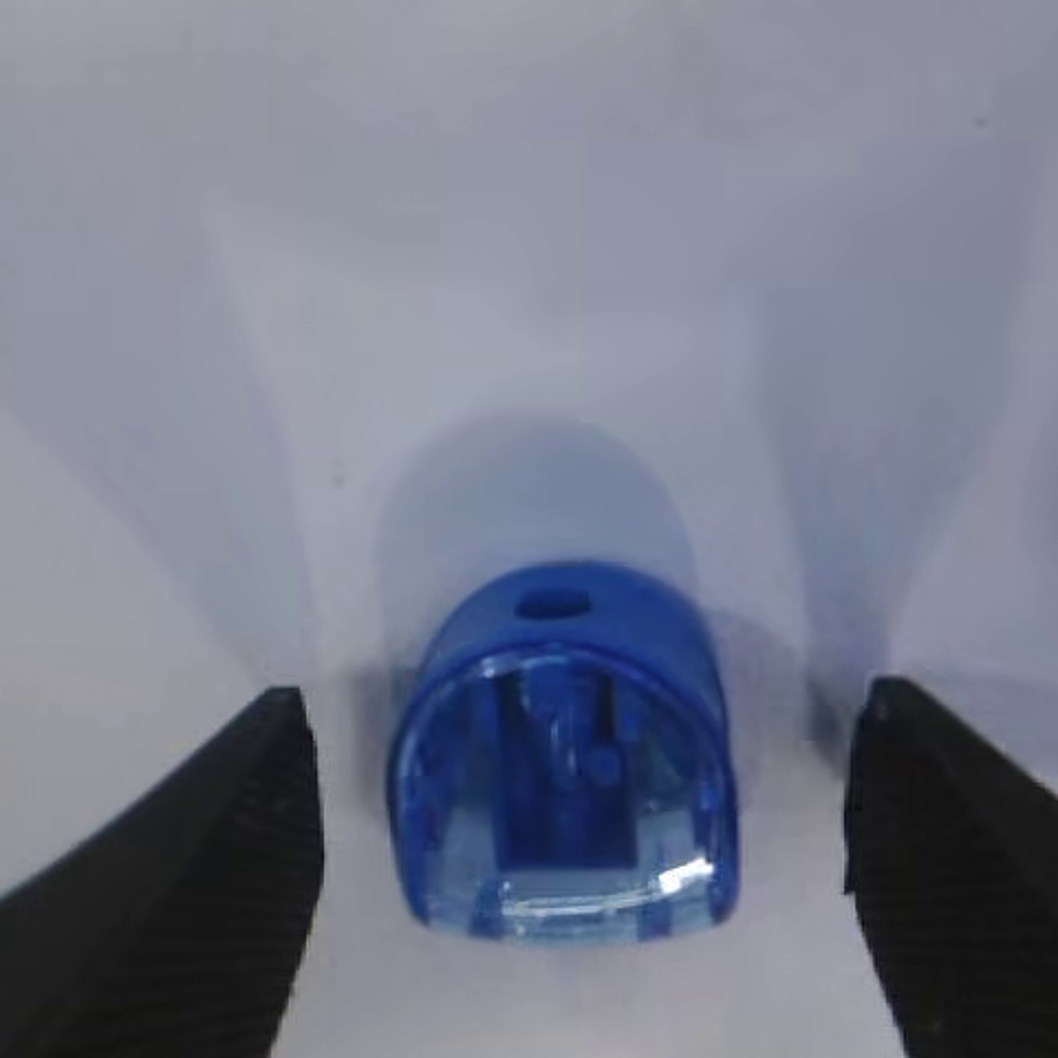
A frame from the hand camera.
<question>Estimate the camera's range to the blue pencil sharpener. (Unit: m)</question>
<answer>around 0.111 meters</answer>
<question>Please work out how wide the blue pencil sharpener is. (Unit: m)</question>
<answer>around 0.034 meters</answer>
